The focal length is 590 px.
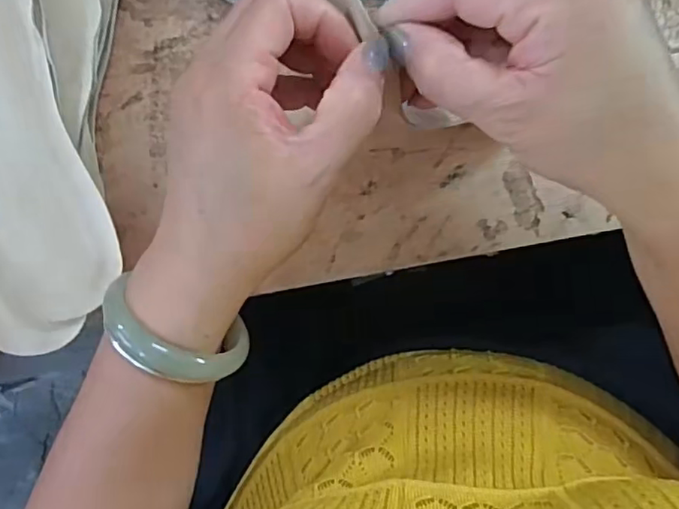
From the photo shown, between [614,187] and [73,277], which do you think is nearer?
[614,187]

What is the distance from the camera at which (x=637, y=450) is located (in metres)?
0.337

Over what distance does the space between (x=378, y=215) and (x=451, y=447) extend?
0.441 ft

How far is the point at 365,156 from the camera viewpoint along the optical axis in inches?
13.89

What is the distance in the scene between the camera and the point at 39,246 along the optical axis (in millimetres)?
325

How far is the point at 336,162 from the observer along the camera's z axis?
0.729ft

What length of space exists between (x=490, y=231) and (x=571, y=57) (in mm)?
153

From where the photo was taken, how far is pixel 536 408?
333 mm

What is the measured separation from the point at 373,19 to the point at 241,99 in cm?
6.3

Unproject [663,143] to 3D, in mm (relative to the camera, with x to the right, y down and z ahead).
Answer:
(108, -37, 212)

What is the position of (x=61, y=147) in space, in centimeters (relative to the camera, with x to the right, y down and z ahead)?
(-16.2, -6.2, 32.8)

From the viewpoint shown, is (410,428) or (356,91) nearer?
(356,91)

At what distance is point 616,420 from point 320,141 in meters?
0.245

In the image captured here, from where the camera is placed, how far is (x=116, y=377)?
0.255 metres

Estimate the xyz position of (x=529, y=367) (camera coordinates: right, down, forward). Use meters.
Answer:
(0.112, 0.069, 0.366)

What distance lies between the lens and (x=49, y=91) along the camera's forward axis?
330 millimetres

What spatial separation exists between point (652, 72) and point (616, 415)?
0.216m

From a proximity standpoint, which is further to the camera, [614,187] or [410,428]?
[410,428]

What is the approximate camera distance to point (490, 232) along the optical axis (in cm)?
34.6

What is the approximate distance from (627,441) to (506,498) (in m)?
0.112

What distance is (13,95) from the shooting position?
32.8cm
